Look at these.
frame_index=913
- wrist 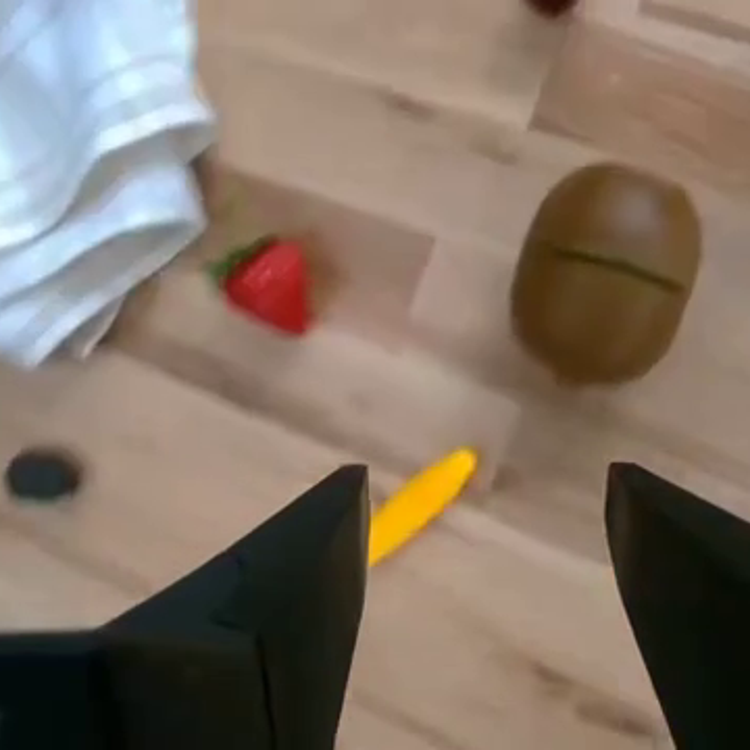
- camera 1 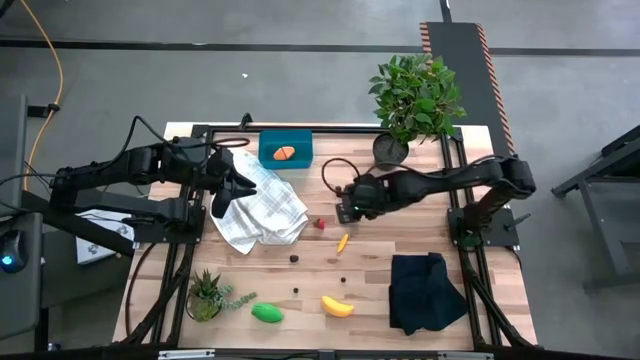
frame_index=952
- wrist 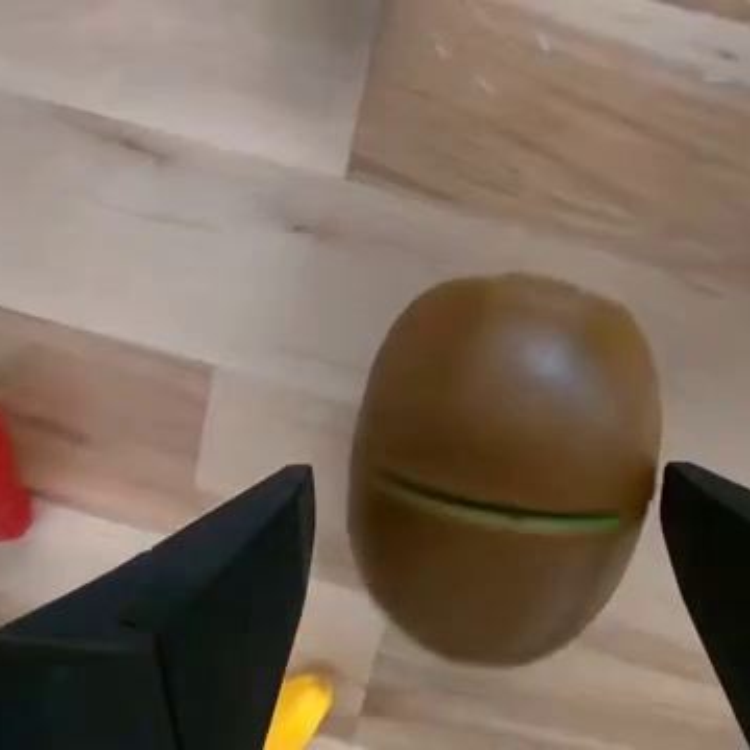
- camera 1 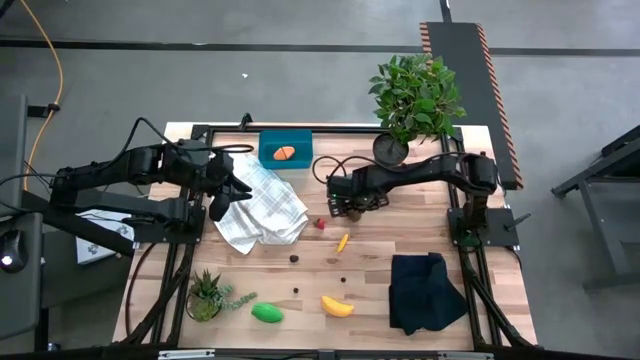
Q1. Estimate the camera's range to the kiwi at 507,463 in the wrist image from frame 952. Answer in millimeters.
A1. 97

